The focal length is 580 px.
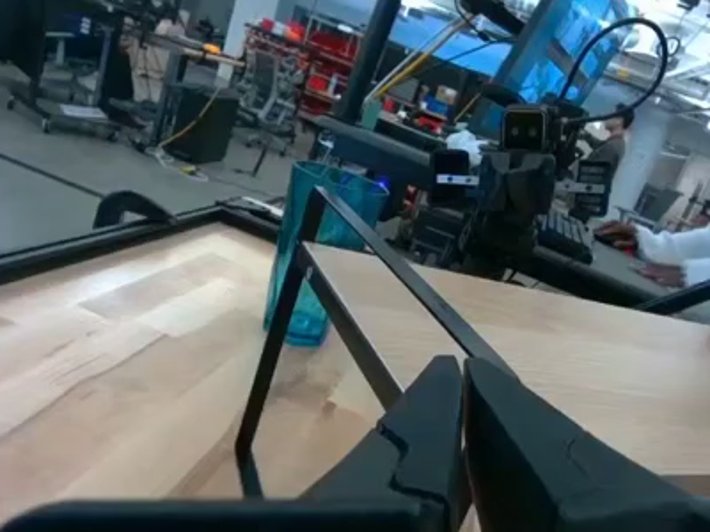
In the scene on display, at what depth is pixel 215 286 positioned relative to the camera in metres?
0.61

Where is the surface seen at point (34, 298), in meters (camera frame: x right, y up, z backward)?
(-0.255, -0.027, -0.483)

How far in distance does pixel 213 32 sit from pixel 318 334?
4655mm

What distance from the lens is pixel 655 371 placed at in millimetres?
333

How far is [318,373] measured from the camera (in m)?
0.46

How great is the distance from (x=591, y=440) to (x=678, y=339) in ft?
1.34

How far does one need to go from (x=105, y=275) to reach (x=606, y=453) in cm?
55.5

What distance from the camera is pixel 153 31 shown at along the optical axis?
13.817 ft

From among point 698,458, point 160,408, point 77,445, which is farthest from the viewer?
point 160,408

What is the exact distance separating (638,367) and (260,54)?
4545 mm

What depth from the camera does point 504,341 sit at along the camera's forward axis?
0.30m

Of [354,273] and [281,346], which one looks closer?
[354,273]

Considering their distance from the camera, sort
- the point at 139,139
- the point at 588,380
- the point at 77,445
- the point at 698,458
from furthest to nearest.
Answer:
the point at 139,139
the point at 77,445
the point at 588,380
the point at 698,458

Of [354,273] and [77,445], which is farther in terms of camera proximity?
[77,445]

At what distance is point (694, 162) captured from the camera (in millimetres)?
4047

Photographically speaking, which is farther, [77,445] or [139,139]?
[139,139]

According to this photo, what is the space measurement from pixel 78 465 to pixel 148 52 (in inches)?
181.62

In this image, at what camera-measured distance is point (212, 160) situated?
4354 millimetres

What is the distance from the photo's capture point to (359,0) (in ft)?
14.57

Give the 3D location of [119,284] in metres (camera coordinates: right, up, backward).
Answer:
(-0.214, -0.018, -0.548)

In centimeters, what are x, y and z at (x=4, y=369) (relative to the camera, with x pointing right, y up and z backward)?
(-21.8, -6.5, -37.7)

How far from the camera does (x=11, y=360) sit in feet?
1.29

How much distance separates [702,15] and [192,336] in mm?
4882
